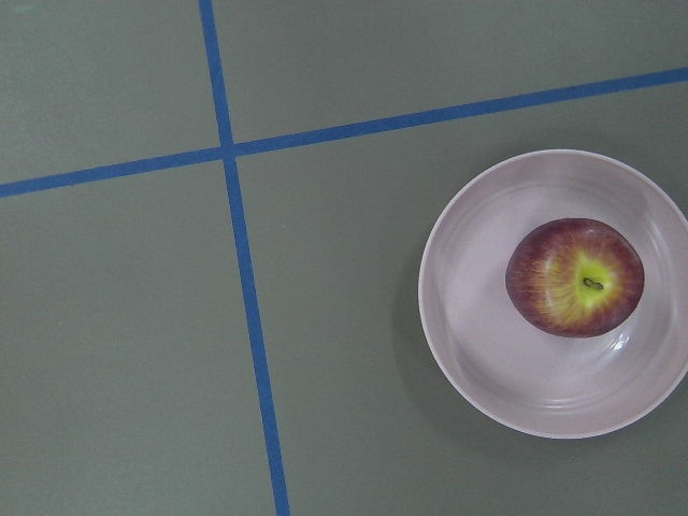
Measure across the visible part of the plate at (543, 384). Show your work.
Physical span: about 20.1 cm
Opposite edges: (553, 149), (553, 438)
Apparent span = 438 - 149 = 289 px
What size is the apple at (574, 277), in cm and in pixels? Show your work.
Physical span: about 7.4 cm
Opposite edges: (574, 218), (574, 337)
Apparent span = 337 - 218 = 119 px
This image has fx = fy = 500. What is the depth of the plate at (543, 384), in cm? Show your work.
Depth = focal length * physical span / apparent span = 500 * 20.1 / 289 = 34.8 cm
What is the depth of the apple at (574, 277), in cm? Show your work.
Depth = focal length * physical span / apparent span = 500 * 7.4 / 119 = 31.1 cm
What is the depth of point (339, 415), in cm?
37.4
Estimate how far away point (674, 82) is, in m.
0.379
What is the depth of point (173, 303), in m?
0.382
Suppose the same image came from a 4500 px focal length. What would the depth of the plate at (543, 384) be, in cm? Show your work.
Depth = focal length * physical span / apparent span = 4500 * 20.1 / 289 = 313.0 cm
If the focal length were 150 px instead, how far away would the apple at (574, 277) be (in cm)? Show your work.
Depth = focal length * physical span / apparent span = 150 * 7.4 / 119 = 9.3 cm
